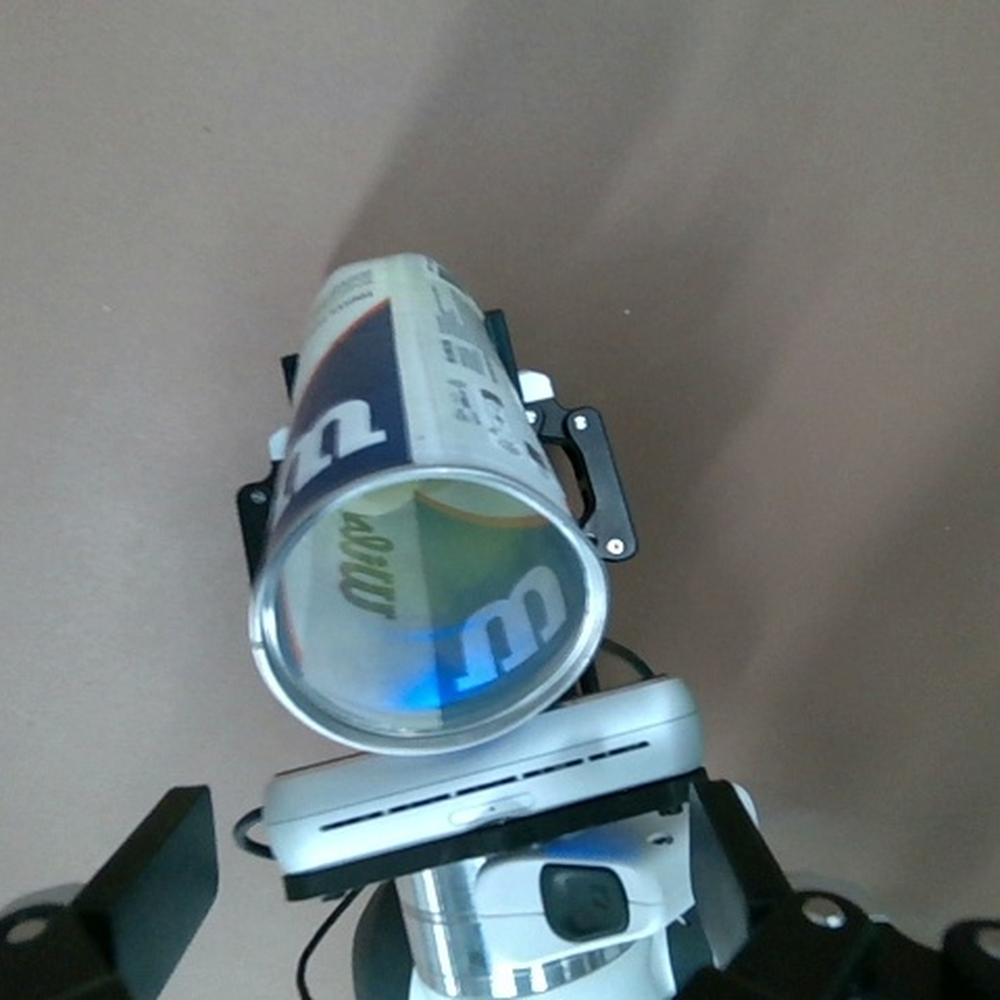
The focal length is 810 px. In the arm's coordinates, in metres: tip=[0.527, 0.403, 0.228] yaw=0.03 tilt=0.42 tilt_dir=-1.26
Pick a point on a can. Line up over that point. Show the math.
Can: at (430, 588)
Spot straight below the gripper: (436, 626)
Error right in the picture ~ -0.001 m
Error up in the picture ~ 0.002 m
Picture right, in the arm's axes = (cos(yaw), sin(yaw)) = (cos(0.03), sin(0.03)) = (1.000, 0.030)
Picture up, in the arm's axes = (-sin(yaw), cos(yaw)) = (-0.030, 1.000)
Move = error right * picture right + error up * picture up = -0.001 * (1.000, 0.030) + 0.002 * (-0.030, 1.000) = (-0.001, 0.002) m
Goal = tip + move = (0.527, 0.403) + (-0.001, 0.002) = (0.526, 0.405) m
Distance to move = sqrt((-0.001)**2 + 0.002**2) = 0.002 m
Already lined up (within 0.02 m)? 0.002 < 0.02, so yes
